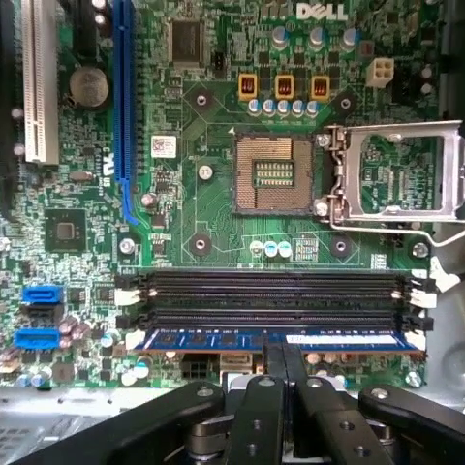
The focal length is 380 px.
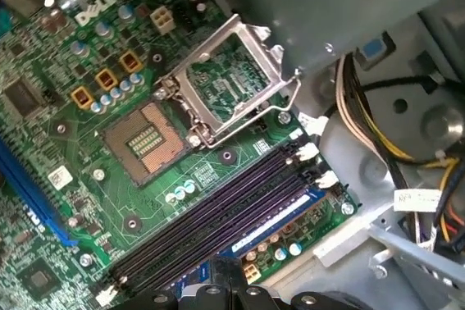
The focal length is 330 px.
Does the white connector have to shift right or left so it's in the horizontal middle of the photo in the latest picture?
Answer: Right.
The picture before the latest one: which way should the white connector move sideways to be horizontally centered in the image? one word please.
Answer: Left.
